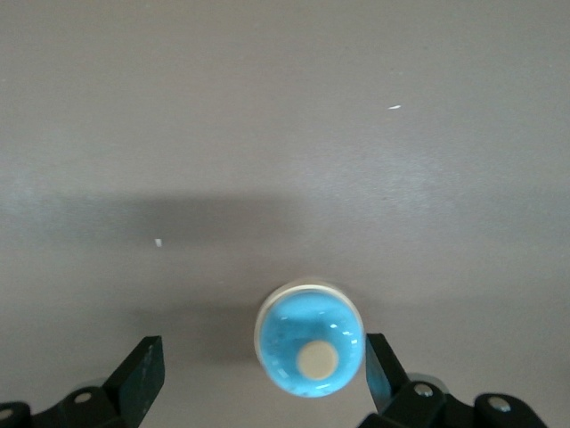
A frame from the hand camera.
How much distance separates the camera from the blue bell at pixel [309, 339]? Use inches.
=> Somewhere near 7.0 in.
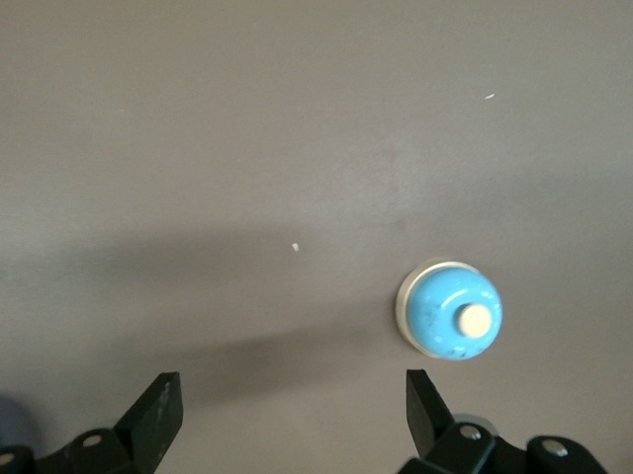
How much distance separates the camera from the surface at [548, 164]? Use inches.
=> Somewhere near 10.6 in.
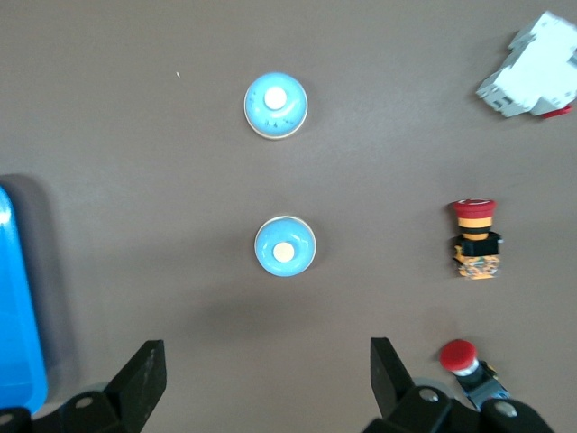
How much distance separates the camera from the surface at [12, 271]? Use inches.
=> Somewhere near 14.1 in.
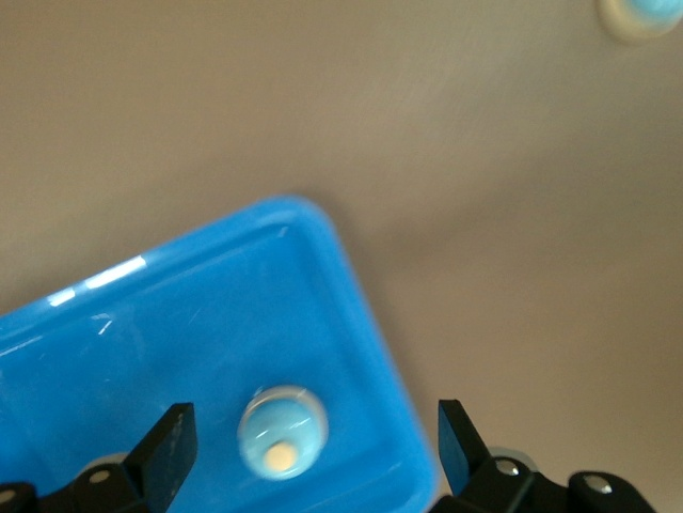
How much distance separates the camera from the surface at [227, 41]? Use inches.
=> Somewhere near 11.3 in.
